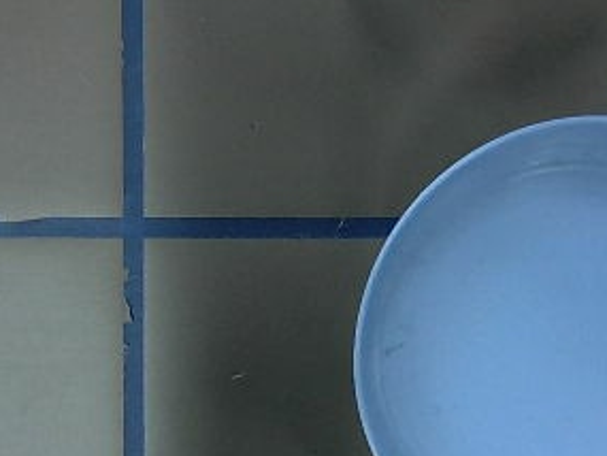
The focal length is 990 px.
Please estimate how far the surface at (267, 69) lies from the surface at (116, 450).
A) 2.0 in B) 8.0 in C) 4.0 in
B)
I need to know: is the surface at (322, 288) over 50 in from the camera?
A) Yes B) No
B)
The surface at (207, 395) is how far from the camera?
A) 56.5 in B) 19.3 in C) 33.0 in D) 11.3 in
B)
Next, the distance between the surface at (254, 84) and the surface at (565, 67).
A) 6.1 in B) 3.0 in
A)
